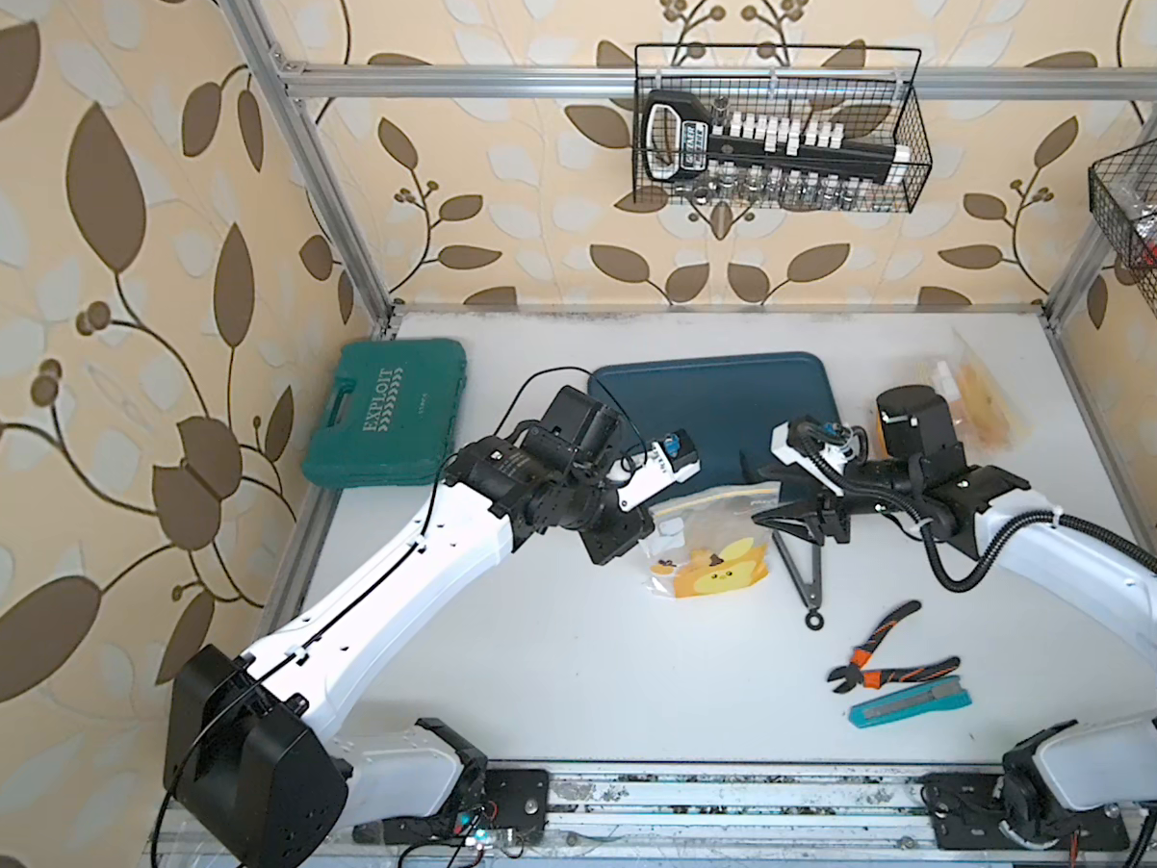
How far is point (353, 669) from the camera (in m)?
0.434
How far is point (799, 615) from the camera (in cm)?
89.4
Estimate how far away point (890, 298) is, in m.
1.252
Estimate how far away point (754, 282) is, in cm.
123.0
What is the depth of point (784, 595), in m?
0.902
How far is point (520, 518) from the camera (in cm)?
54.3
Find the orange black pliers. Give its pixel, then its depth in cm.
(859, 674), 83.7 cm
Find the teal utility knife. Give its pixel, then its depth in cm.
(951, 695), 81.4 cm
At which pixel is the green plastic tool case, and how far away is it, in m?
(389, 422), 1.022 m
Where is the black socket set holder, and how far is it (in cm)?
(681, 139), 86.0 cm
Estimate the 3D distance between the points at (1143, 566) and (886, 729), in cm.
42.3
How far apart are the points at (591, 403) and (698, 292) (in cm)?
67.1
